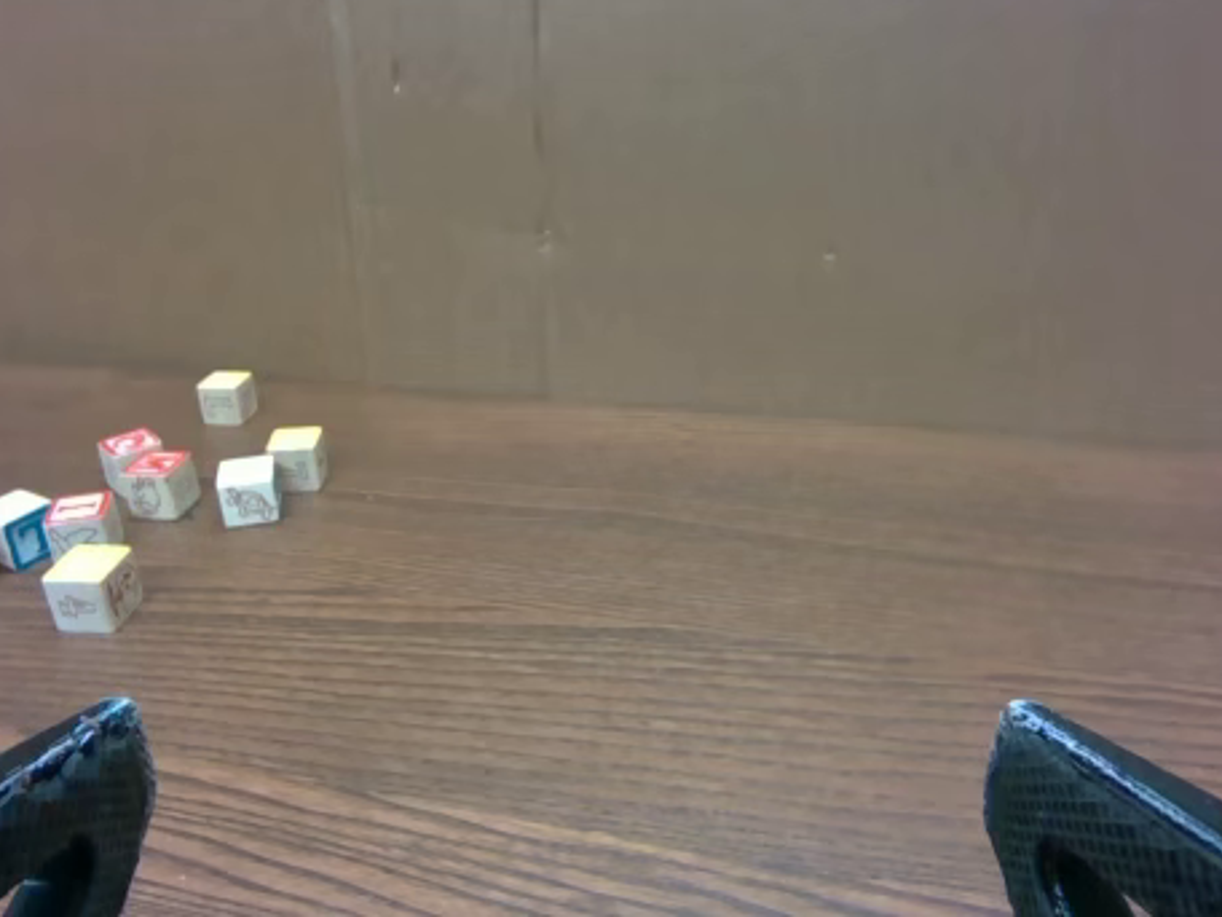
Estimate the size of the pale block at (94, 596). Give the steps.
Real size ≈ 4.3 cm
Endpoints: (82, 544), (103, 630)
Size in the image = sqrt((103 - 82)^2 + (630 - 544)^2) = 89 px
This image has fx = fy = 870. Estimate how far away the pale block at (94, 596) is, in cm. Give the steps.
Depth = focal length * real size / size in the image = 870 * 4.3 / 89 = 42.0 cm
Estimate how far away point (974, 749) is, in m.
0.33
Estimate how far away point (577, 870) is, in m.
0.29
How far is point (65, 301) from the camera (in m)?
0.75
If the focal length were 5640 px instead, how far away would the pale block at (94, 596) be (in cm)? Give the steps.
Depth = focal length * real size / size in the image = 5640 * 4.3 / 89 = 272.5 cm
